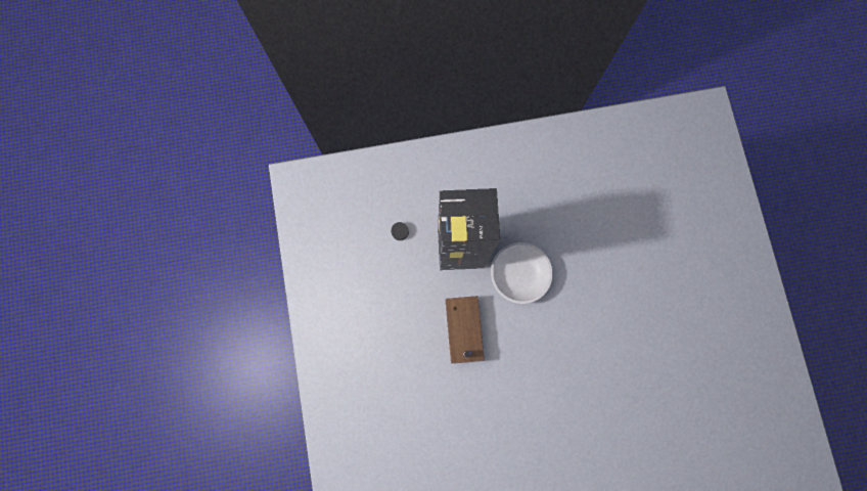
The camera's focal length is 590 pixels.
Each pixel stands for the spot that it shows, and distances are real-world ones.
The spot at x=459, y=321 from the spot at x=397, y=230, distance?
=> 144 millimeters
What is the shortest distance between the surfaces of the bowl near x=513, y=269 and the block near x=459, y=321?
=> 24 millimeters
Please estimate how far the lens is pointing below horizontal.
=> 79 deg
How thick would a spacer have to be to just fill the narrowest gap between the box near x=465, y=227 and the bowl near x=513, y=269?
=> 8 millimeters
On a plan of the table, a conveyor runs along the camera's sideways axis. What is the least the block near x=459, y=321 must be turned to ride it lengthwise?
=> 85 deg
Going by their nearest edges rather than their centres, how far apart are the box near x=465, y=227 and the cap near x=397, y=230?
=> 38 millimeters
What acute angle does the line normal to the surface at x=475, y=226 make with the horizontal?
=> 90 deg
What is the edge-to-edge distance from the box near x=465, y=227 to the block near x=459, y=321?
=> 37 millimeters
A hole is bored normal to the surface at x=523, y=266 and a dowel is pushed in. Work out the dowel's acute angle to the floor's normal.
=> 1 deg
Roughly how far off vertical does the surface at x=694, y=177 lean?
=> 90 deg
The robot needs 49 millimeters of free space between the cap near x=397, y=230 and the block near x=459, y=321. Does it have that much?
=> yes
